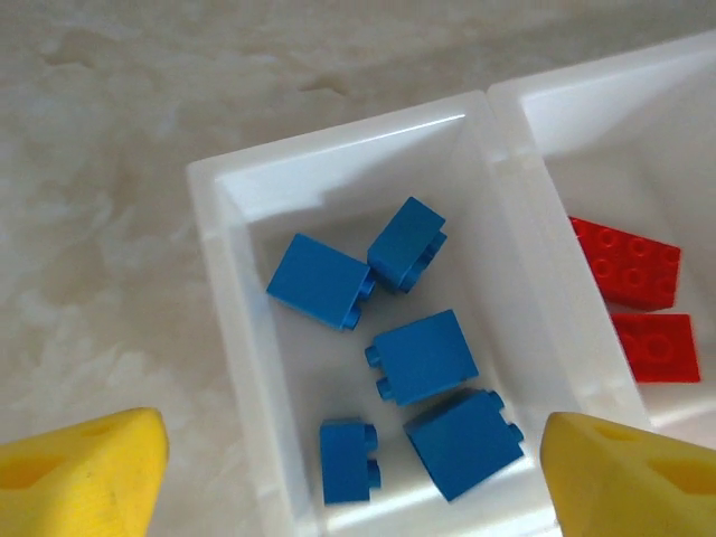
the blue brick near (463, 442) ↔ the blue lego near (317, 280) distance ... 9.4 centimeters
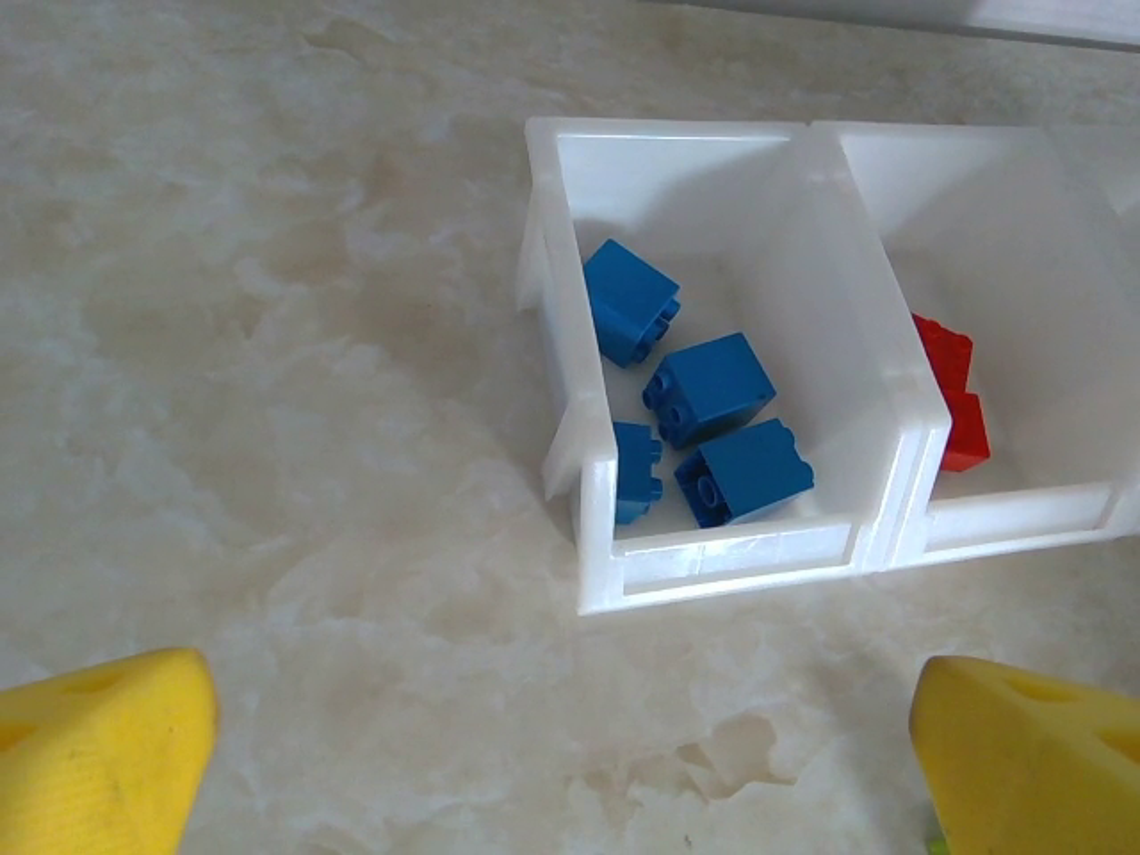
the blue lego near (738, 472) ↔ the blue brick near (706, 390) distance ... 3.6 centimeters
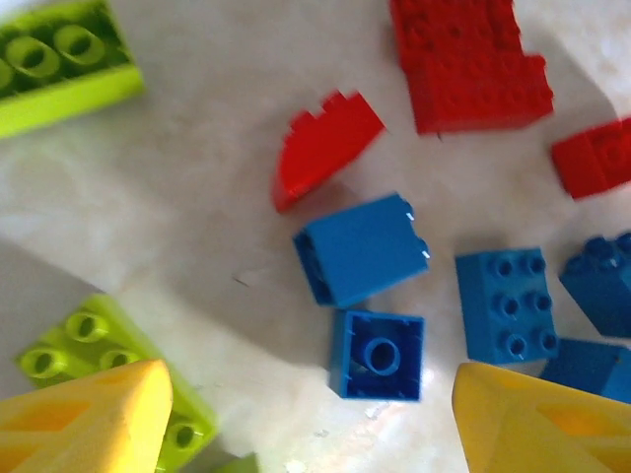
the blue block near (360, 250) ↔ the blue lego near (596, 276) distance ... 11.9 centimeters
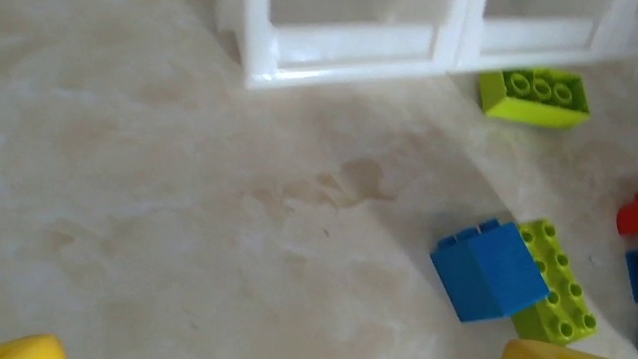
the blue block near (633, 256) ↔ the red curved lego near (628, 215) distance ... 2.6 centimeters
